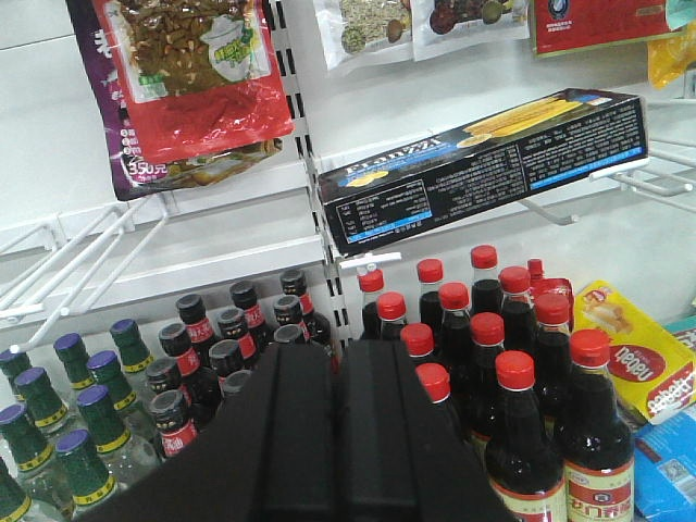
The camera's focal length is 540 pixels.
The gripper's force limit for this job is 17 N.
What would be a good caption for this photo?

A robot gripper faces a store shelf stocked with bottles and packaged food.

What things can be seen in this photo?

Rows of bottles with coloured caps, a long black box, several hanging packets, wire shelf racks and a dark gripper.

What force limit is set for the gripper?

17 N

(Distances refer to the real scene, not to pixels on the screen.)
Checking: how far is the spot at pixel (102,41) from the spot at pixel (682,408)? Roughly is fine.

About 68 cm.

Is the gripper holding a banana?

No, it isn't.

Is the spot at pixel (468,328) nearer to the camera than the cookie box @ (488,159), or the other way round?

The cookie box @ (488,159).

